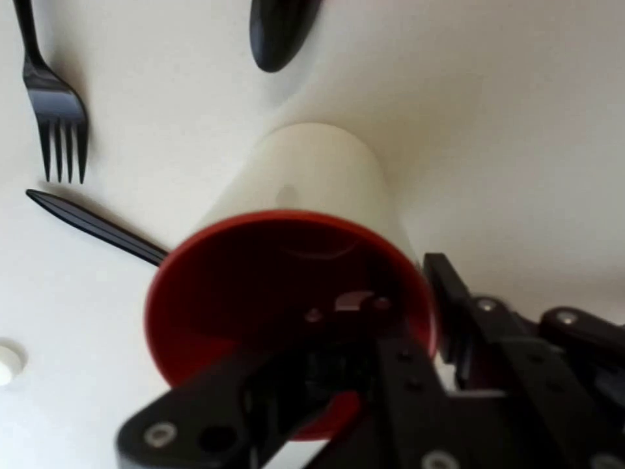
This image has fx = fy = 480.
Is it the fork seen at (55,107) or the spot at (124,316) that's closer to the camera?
the fork seen at (55,107)
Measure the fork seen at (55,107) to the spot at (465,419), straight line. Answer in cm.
21.6 cm
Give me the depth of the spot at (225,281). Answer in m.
0.192 m
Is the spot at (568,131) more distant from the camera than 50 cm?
no
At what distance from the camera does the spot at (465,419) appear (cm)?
8.8 cm
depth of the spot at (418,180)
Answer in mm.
230 mm
